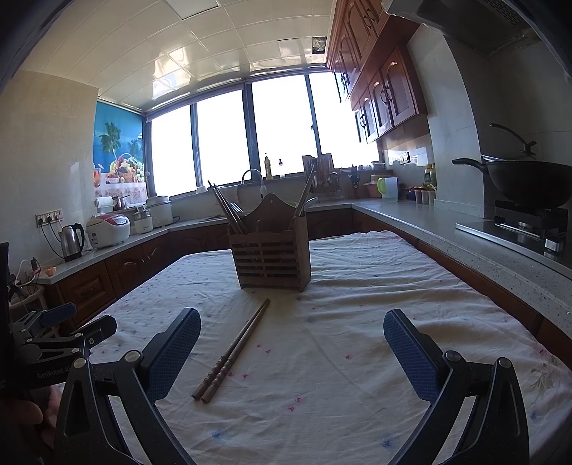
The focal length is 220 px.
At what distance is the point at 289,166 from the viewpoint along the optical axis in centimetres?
212.2

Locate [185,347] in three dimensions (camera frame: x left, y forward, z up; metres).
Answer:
(0.047, 0.083, -0.045)

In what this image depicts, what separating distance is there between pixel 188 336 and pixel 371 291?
1.097 ft

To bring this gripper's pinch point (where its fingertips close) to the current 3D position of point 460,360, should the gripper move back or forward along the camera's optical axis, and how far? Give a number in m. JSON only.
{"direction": "back", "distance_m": 0.076}

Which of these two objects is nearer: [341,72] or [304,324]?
[304,324]

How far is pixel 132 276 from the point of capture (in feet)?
3.688

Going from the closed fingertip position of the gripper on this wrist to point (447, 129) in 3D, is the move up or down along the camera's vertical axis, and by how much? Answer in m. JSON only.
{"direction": "up", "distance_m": 0.521}

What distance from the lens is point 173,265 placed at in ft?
2.266

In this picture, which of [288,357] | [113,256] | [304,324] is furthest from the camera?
[113,256]

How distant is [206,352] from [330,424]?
18.6cm

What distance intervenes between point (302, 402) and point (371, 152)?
2.277 m

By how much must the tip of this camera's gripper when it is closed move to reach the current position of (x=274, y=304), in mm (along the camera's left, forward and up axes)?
(30, 240, -64)

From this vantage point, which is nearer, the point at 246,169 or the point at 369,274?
the point at 369,274

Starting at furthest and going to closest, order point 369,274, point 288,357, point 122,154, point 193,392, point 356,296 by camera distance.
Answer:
point 122,154 → point 369,274 → point 356,296 → point 288,357 → point 193,392

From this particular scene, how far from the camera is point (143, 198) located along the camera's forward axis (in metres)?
2.107

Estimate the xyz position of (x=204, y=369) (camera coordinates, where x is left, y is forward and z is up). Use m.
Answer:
(0.103, 0.220, -0.149)

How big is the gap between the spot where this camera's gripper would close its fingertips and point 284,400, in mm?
120

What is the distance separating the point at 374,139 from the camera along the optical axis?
1.445 meters

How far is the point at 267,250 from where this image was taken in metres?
0.412

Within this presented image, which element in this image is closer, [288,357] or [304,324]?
[288,357]

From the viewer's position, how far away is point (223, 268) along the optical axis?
1.969 ft

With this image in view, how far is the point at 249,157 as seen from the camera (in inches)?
83.81

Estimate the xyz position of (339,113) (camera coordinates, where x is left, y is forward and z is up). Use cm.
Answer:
(-51.1, 196.2, 137.2)

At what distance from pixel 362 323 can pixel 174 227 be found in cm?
167.9

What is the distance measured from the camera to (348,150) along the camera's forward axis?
6.689 feet

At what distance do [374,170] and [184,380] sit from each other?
2.118 m

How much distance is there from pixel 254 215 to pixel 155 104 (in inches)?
107.42
